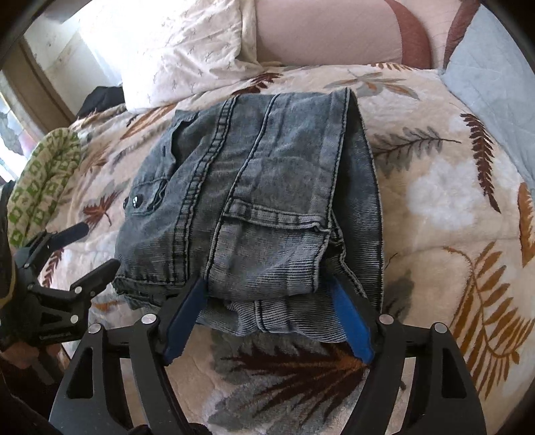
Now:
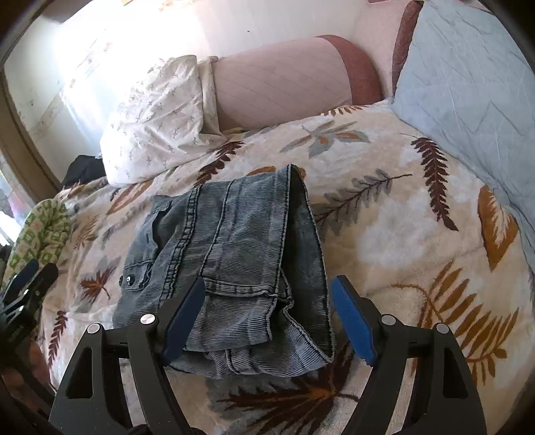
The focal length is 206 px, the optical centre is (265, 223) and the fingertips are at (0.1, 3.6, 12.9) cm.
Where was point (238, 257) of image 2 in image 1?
[281, 176]
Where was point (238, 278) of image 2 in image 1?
[280, 203]
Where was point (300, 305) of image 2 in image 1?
[349, 250]
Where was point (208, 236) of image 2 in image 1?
[243, 150]
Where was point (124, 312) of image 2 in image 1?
[127, 242]
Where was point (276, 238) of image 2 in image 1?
[329, 161]
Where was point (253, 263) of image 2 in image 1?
[300, 186]
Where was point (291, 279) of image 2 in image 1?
[340, 216]
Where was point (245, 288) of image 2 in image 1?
[289, 217]
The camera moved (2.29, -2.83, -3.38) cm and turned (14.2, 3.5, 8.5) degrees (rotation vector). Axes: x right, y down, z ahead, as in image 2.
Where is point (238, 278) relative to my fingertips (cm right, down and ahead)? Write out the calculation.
Same point in image 1: (280, 203)
Lens distortion: small
Corrected for the turn = (280, 203) rotated by (-14.2, -3.5, -8.5) degrees = (268, 253)
Shift in x = 268 − 238 = 30 px
Pixels from centre = 268 − 265 = 3 px
Depth = (focal length × move right − pixels from centre × move ahead) / shift = (206 × 2.29 − 3 × (-3.38)) / 30 = (471.74 − (-10.14)) / 30 = 481.88 / 30 = 16.1 cm
Right of the camera ≈ -2.2 cm
Down from the camera ≈ 4.5 cm
From the fingertips = (right, down, depth) − fingertips = (-2.2, 4.5, 16.1) − (0.1, 3.6, 12.9) = (-2.3, 0.9, 3.2) cm
Would closing now pinch that exact spot? no
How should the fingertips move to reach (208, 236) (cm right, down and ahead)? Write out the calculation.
Same point in image 1: (243, 150)
Lens distortion: too large to triangulate
Estimated depth ≈ 19.8 cm
Right of the camera ≈ -5.7 cm
Down from the camera ≈ 1.3 cm
From the fingertips = (right, down, depth) − fingertips = (-5.7, 1.3, 19.8) − (0.1, 3.6, 12.9) = (-5.8, -2.3, 6.9) cm
Would closing now pinch that exact spot? no
